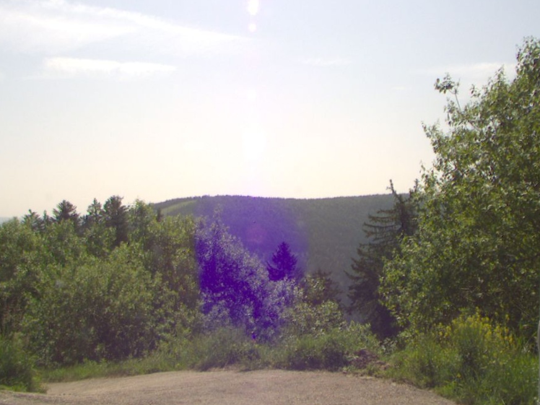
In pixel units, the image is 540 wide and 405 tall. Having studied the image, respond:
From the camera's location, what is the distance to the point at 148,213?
1889 cm

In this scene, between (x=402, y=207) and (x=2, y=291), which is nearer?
(x=2, y=291)

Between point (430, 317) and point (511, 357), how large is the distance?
6.32 m

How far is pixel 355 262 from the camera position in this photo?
57972 mm

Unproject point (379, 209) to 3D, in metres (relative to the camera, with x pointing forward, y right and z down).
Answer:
(61.62, 10.94, 0.75)

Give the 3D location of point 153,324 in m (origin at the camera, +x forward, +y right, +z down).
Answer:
(14.78, -2.88, 2.91)

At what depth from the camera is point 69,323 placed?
601 inches

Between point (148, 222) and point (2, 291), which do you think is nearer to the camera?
point (148, 222)

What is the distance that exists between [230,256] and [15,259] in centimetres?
1061

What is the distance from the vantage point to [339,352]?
842 centimetres

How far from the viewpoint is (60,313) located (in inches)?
574

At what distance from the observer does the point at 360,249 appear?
58012mm

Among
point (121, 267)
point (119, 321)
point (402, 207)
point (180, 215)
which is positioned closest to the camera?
point (119, 321)

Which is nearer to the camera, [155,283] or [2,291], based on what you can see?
[155,283]

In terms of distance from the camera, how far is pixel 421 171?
12.7 meters

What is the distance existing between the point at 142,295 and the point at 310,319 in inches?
243

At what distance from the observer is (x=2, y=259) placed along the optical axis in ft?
76.4

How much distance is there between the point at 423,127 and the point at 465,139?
7.51 feet

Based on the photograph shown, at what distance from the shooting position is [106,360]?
13202 millimetres

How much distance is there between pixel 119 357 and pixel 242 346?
294 inches

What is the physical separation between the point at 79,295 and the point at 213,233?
5.81 m

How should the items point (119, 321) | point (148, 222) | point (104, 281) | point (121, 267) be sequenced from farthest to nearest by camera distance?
point (148, 222)
point (121, 267)
point (104, 281)
point (119, 321)

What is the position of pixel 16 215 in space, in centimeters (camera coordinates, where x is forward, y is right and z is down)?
(2576, -1090, 53)
